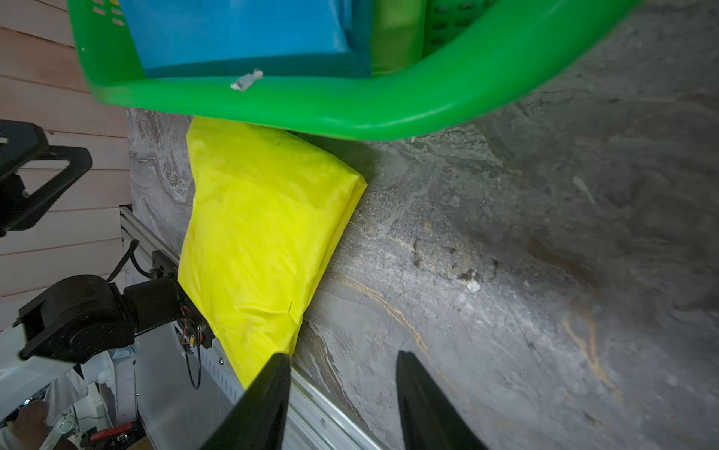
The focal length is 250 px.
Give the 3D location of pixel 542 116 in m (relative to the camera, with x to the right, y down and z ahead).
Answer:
(0.091, -0.047, 0.118)

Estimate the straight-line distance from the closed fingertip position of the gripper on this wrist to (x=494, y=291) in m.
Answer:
0.094

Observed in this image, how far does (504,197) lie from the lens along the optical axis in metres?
0.132

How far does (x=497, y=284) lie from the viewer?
5.47 inches

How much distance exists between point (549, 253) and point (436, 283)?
6.1 cm

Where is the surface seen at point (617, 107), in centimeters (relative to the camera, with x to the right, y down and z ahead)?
(11.1, -4.5, 10.4)

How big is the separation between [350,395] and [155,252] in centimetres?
41.2

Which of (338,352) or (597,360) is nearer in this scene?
(597,360)

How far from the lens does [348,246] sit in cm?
19.8

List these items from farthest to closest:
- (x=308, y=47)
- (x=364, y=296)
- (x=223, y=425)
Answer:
(x=364, y=296) → (x=308, y=47) → (x=223, y=425)

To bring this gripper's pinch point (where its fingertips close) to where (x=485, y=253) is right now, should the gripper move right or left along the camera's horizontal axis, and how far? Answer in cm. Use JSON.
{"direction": "right", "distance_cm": 7.6}

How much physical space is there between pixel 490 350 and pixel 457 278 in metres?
0.042

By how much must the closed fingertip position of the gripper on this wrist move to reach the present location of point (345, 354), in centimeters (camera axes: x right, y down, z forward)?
(-0.3, 5.4, 11.9)

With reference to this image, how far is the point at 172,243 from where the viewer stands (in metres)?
0.411

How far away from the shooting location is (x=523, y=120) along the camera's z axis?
0.123m

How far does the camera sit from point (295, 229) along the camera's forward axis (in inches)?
7.29

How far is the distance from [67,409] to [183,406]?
37.15 inches

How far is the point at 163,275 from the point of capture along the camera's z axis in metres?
0.419

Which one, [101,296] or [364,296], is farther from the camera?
[101,296]

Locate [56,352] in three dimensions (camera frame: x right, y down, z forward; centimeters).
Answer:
(-31.1, 12.9, 26.8)

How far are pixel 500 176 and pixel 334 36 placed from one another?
10.2 centimetres

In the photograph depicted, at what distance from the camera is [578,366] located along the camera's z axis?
123mm

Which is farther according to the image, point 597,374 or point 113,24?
point 113,24

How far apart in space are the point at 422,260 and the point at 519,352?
6.8 cm

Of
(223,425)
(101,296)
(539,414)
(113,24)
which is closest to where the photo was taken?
(223,425)

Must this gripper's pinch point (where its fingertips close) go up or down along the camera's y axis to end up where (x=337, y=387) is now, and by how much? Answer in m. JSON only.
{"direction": "down", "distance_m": 0.086}

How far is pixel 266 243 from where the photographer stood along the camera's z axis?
0.203 metres
